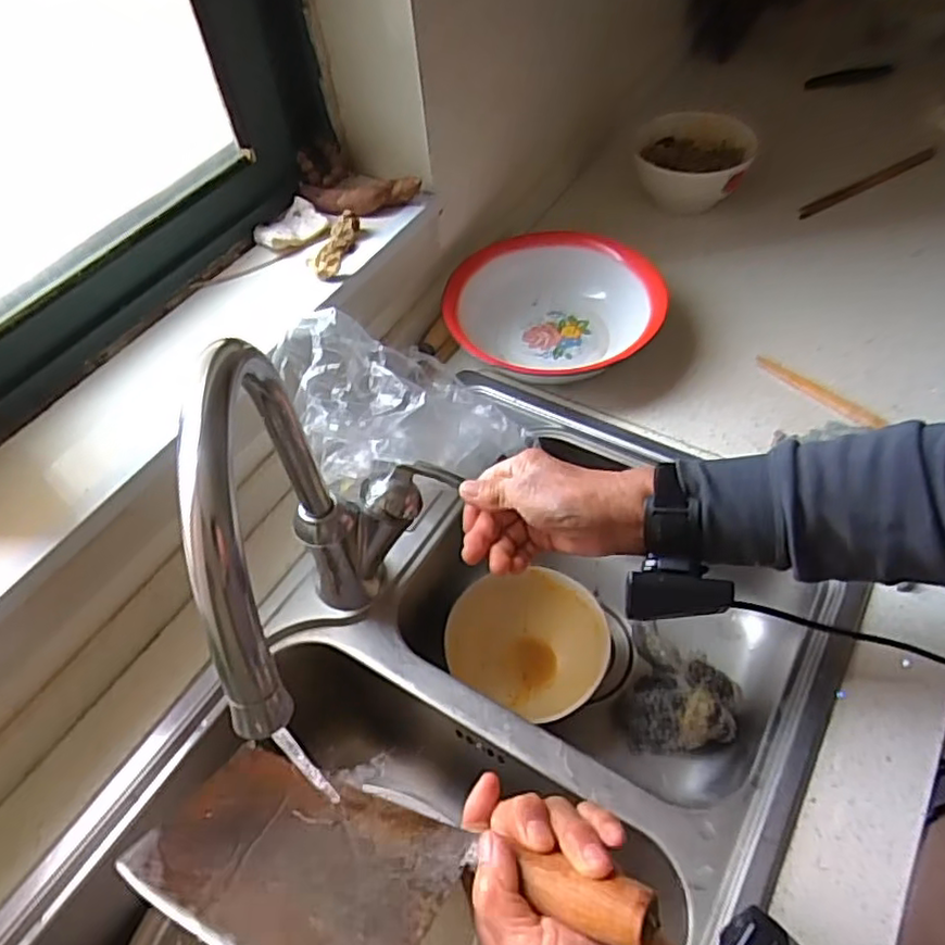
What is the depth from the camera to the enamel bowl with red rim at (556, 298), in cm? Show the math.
Opposite edges: (440, 304), (670, 304)
True span across the line of sight ≈ 26.0 cm
Span in pixels = 670 − 440 = 230 px
Focal length ≈ 710 px
Depth = focal length × true span ÷ span in pixels = 710 × 26.0 ÷ 230 = 80.3 cm
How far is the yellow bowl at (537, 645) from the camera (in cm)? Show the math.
Opposite edges: (443, 645), (611, 645)
True span across the line of sight ≈ 16.8 cm
Span in pixels = 611 − 443 = 168 px
Depth = focal length × true span ÷ span in pixels = 710 × 16.8 ÷ 168 = 71.0 cm
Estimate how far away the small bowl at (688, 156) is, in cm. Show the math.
Opposite edges: (634, 156), (755, 156)
True span across the line of sight ≈ 16.0 cm
Span in pixels = 755 − 634 = 121 px
Depth = focal length × true span ÷ span in pixels = 710 × 16.0 ÷ 121 = 93.9 cm
